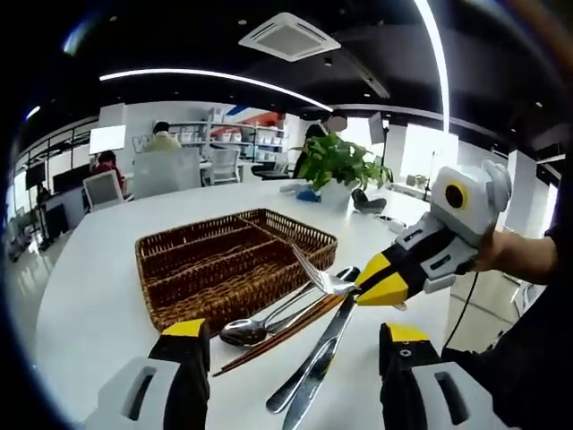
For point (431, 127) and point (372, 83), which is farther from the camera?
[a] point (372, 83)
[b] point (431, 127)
b
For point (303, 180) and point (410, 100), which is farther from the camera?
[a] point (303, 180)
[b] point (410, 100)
b
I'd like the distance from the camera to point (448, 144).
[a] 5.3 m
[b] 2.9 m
b
